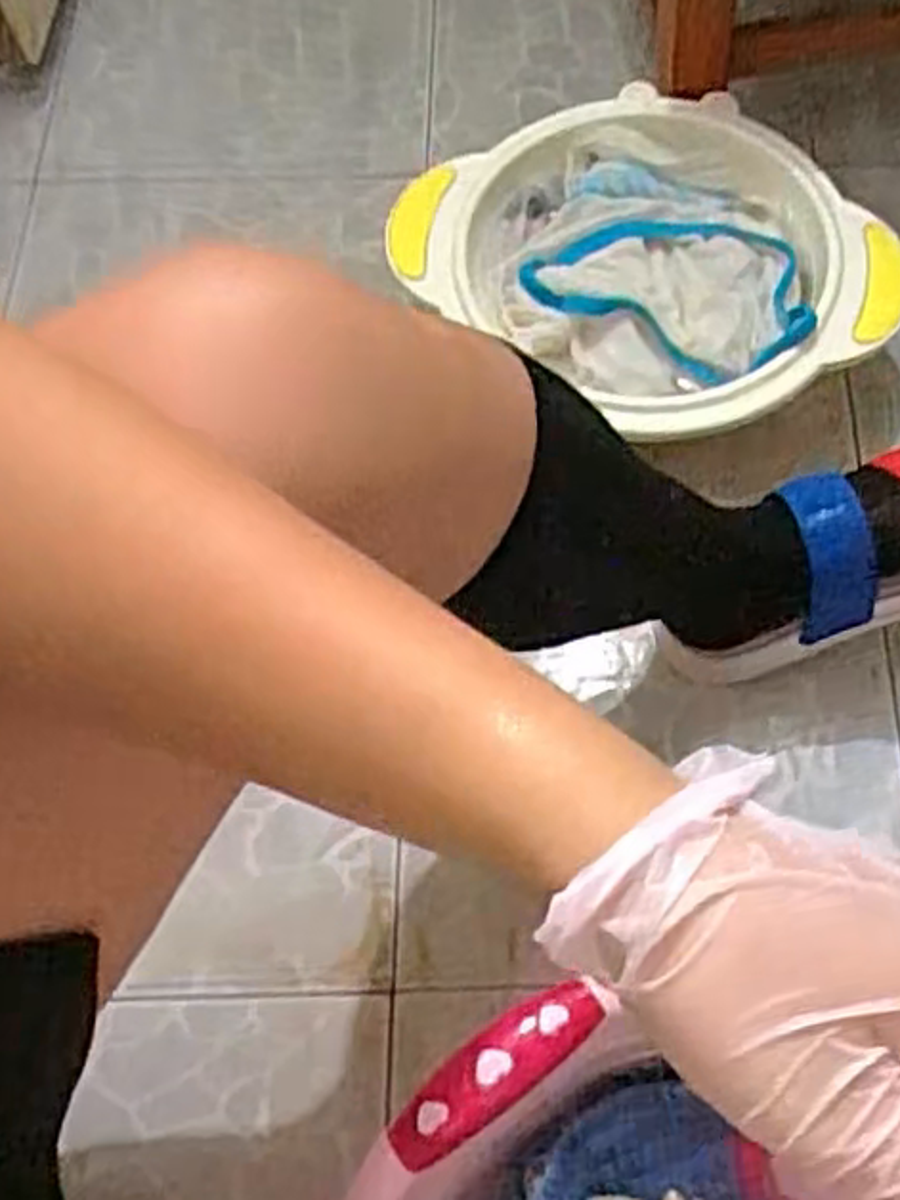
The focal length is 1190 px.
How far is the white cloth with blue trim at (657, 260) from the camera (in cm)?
79.7
